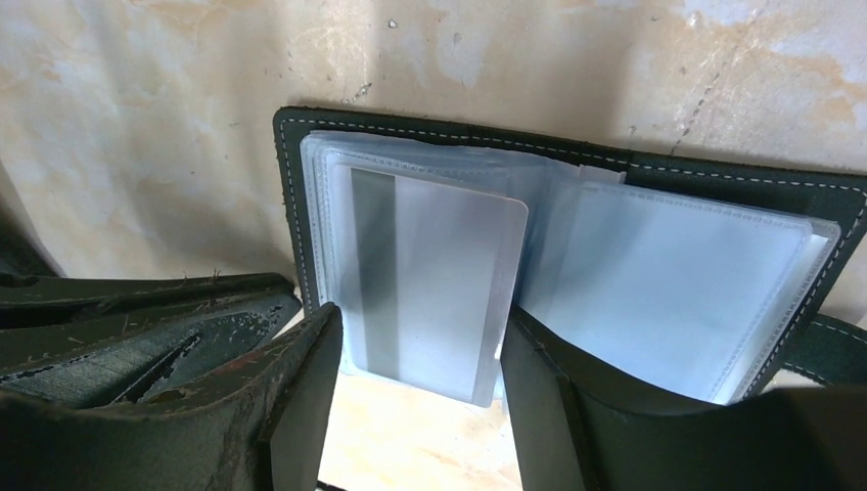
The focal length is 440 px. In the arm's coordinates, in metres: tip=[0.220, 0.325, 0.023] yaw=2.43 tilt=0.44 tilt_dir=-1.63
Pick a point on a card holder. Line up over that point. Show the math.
Card holder: at (820, 196)
Where the gripper would land: (421, 309)
Offset right in the image ~ 0.098 m
Offset up in the image ~ 0.052 m
Image right, in the arm's axes = (cos(yaw), sin(yaw)) = (cos(2.43), sin(2.43)) = (-0.757, 0.653)
Image up, in the arm's axes = (-sin(yaw), cos(yaw)) = (-0.653, -0.757)
Move = offset right * image right + offset up * image up = 0.098 * (-0.757, 0.653) + 0.052 * (-0.653, -0.757) = (-0.108, 0.025) m
Target = tip + move = (0.220, 0.325) + (-0.108, 0.025) = (0.112, 0.350) m
Length of the move = sqrt((-0.108)**2 + 0.025**2) = 0.111 m
Lined up before moving (within 0.02 m)? 0.111 >= 0.02, so no
